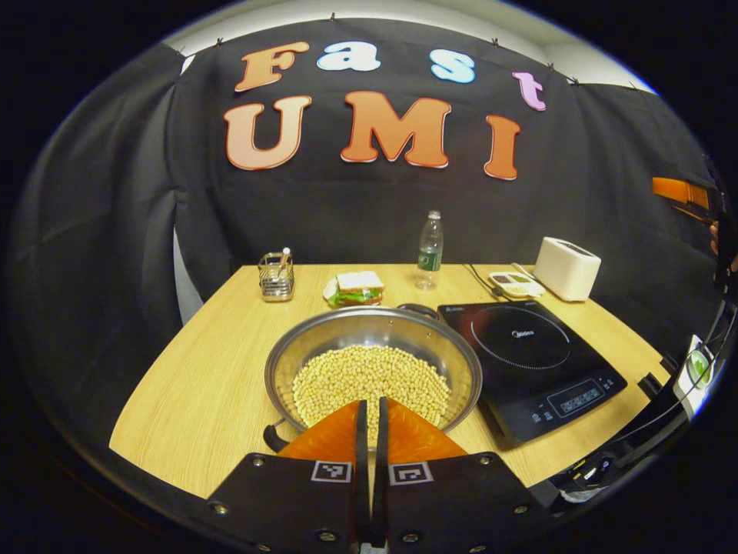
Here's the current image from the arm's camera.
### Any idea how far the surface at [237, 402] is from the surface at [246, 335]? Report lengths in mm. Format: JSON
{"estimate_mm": 174}

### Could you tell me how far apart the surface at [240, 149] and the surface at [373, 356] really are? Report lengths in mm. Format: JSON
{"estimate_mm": 840}

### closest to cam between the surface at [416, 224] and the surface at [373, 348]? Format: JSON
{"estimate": "surface at [373, 348]"}

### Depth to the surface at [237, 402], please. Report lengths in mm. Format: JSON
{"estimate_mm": 267}

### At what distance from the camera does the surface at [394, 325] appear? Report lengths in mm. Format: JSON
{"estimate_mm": 387}

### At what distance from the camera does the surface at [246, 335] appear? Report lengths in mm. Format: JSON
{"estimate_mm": 417}

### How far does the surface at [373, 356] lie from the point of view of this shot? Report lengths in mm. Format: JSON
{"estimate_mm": 366}

